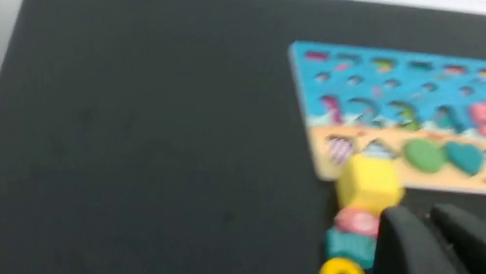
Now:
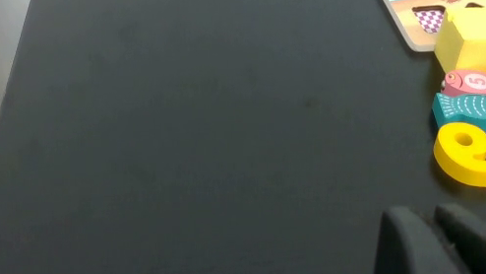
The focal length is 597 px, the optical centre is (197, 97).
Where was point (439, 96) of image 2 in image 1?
[330, 231]
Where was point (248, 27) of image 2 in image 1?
[190, 129]
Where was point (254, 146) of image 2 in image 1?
[175, 254]
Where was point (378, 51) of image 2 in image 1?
[292, 174]
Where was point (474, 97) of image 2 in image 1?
[358, 236]
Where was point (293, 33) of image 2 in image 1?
[226, 142]
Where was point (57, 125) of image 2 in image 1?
[11, 208]
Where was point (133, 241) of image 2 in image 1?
out of view
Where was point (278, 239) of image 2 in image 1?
out of view
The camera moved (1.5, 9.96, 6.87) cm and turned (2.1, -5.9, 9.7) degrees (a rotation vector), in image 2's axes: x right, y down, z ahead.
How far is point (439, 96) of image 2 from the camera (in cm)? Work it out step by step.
Match in image 1: (330, 231)
Lens distortion: small
Corrected for the turn = (330, 231) rotated by (-2.1, 5.9, -9.7) degrees = (421, 228)
Disparity in y = 228 − 96 = 132 px
Pixels from centre = 228 − 97 = 131 px
Depth = (focal length × move down − pixels from centre × move ahead) ÷ disparity = (597 × 9.96 − 131 × 6.87) ÷ 132 = (5946.12 − 899.97) ÷ 132 = 5046.15 ÷ 132 = 38.2 cm
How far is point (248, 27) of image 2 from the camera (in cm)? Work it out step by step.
Match in image 1: (190, 129)
Lens distortion: small
Corrected for the turn = (190, 129) rotated by (-2.1, 5.9, -9.7) degrees = (259, 147)
Disparity in y = 147 − 27 = 120 px
Pixels from centre = 147 − 97 = 50 px
Depth = (focal length × move down − pixels from centre × move ahead) ÷ disparity = (597 × 9.96 − 50 × 6.87) ÷ 120 = (5946.12 − 343.5) ÷ 120 = 5602.62 ÷ 120 = 46.7 cm
